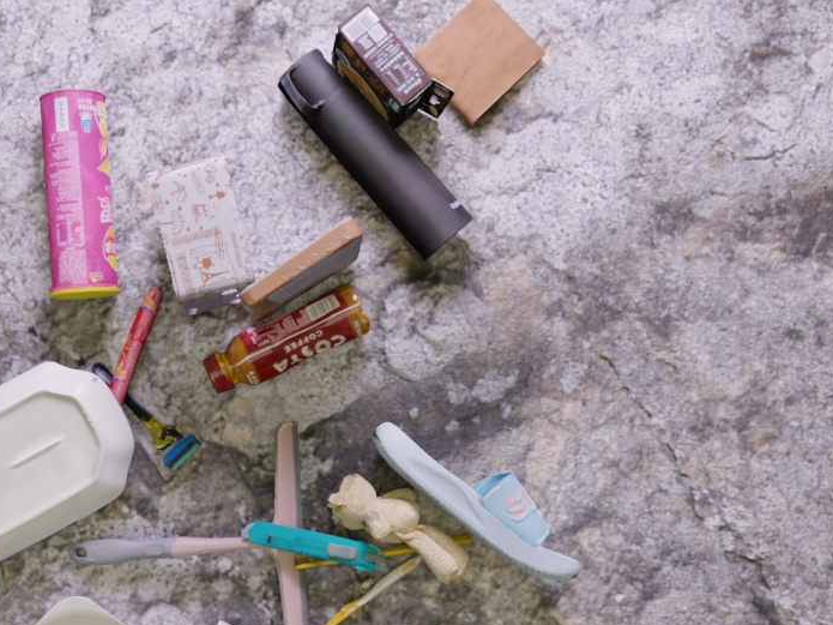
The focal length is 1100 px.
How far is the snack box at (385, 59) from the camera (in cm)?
113.3
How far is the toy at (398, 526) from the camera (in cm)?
112.6
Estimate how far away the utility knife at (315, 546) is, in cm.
112.6
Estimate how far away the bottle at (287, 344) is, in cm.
114.5
